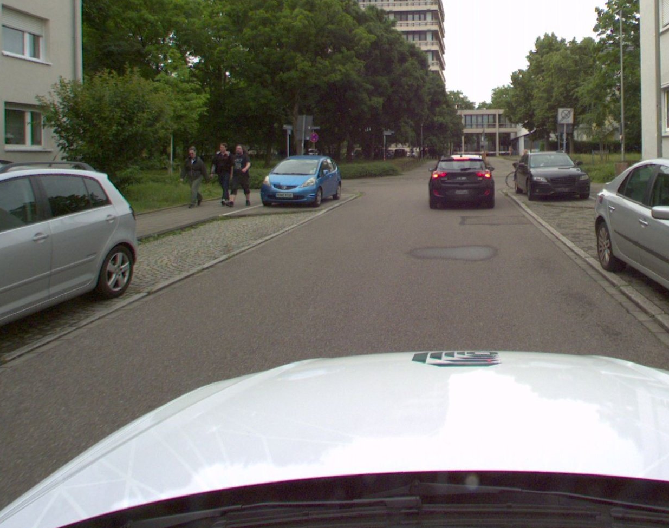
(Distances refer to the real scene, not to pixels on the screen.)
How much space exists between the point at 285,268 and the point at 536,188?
9.06m

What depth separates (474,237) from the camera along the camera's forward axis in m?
9.12

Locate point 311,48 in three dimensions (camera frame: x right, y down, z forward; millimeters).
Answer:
(-1446, -13469, 32836)

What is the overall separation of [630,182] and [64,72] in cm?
1906

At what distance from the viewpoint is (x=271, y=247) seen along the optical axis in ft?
32.0

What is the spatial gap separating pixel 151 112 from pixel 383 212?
7.69 m

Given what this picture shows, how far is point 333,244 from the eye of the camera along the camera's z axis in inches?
369

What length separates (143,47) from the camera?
31.2m

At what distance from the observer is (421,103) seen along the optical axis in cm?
3803

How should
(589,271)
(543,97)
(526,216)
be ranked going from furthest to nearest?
(543,97)
(526,216)
(589,271)

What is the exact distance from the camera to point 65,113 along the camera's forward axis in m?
16.2

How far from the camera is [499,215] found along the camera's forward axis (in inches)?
477

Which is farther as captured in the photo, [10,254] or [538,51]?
[538,51]

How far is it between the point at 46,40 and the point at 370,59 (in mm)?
21066

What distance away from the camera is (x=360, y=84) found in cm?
3554

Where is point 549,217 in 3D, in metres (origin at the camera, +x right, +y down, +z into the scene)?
(4.91, -0.95, 11.29)

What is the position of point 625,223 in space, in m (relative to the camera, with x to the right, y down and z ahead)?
(3.22, -0.37, 5.32)

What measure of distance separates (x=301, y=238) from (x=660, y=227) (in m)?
6.97

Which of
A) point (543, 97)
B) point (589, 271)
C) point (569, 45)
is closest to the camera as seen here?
point (589, 271)

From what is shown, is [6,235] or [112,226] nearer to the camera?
[6,235]

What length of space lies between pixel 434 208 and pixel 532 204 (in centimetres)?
272

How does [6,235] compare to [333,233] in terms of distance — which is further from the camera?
[333,233]

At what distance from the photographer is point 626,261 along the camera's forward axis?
18.2ft
